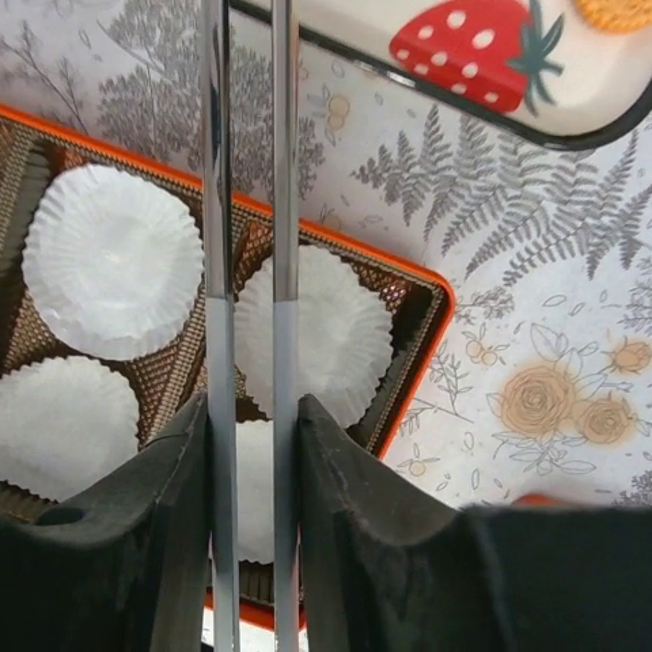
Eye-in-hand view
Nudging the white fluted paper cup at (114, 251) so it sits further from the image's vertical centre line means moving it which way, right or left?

left

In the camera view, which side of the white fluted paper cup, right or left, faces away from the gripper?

left

